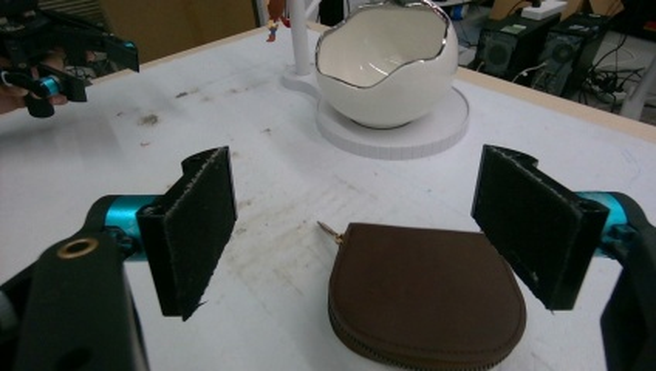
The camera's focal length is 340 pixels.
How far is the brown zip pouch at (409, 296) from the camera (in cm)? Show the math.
True size ≈ 10.4 cm
Opposite edges: (328, 296), (522, 296)
Size in the image = 522 - 328 = 194 px
Distance from the camera = focal length × true size / size in the image = 340 × 10.4 / 194 = 18.2 cm
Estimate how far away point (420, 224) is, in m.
0.258
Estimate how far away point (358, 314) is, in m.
0.178
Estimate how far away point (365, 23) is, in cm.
35.4
